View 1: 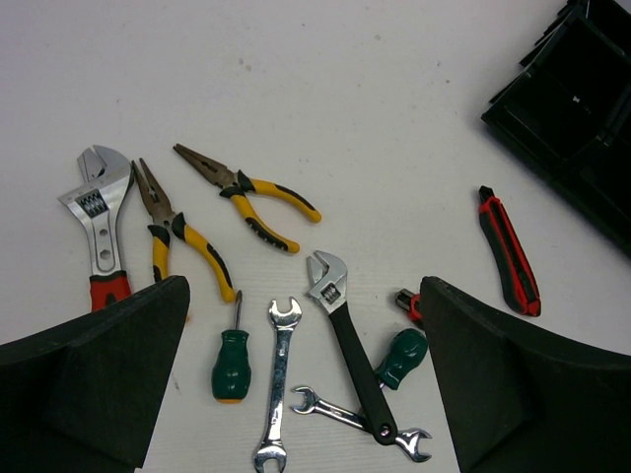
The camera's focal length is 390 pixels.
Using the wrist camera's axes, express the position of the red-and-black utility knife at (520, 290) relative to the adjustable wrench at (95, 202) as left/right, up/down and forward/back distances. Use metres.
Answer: right: 0.43 m, down: 0.09 m, forward: 0.08 m
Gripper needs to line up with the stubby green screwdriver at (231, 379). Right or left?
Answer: left
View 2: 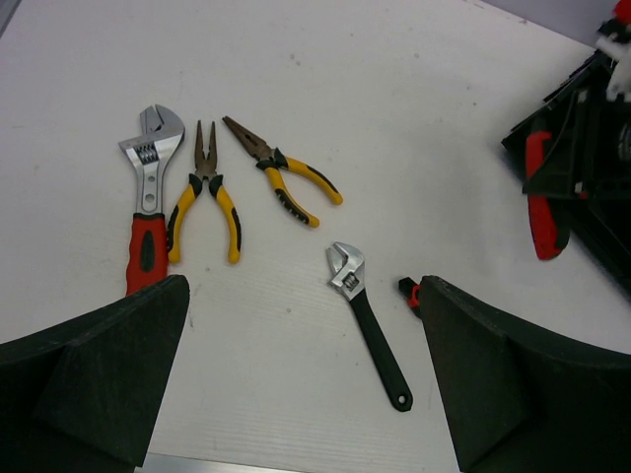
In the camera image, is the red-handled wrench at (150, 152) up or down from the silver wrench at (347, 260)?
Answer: up
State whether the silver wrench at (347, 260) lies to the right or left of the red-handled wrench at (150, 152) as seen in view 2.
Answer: right
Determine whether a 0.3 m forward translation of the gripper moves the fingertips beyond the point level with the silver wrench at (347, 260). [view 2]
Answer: yes
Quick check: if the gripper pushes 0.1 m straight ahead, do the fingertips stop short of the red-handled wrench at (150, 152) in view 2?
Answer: yes
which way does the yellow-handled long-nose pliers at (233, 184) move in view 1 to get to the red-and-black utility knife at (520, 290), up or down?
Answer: down
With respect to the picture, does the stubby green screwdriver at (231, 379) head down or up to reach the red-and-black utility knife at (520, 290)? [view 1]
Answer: up
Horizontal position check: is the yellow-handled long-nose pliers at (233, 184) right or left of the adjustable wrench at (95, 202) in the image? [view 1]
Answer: right
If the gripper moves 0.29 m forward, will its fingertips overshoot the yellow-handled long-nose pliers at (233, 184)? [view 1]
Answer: yes
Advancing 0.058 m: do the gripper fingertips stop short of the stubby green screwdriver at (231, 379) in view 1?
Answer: no
